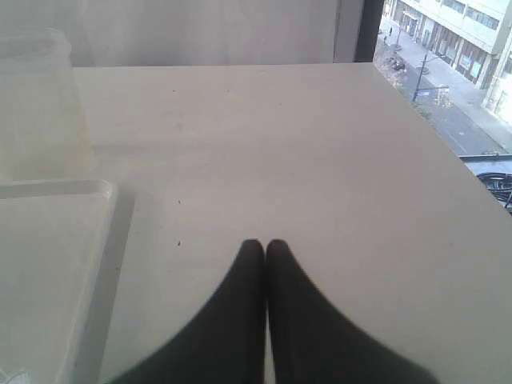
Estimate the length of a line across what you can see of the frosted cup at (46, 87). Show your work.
Physical size ≈ 15.4 cm
Opposite edges: (46, 30), (46, 178)
Apparent size = 178 − 30 = 148 px
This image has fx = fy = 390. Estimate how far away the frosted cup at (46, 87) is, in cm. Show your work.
Depth = focal length × physical size / apparent size = 390 × 15.4 / 148 = 40.6 cm
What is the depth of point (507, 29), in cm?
179.1
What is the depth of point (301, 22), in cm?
81.8
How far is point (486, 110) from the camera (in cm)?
194.7
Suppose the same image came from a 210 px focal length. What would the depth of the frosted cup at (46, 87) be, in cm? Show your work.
Depth = focal length × physical size / apparent size = 210 × 15.4 / 148 = 21.9 cm
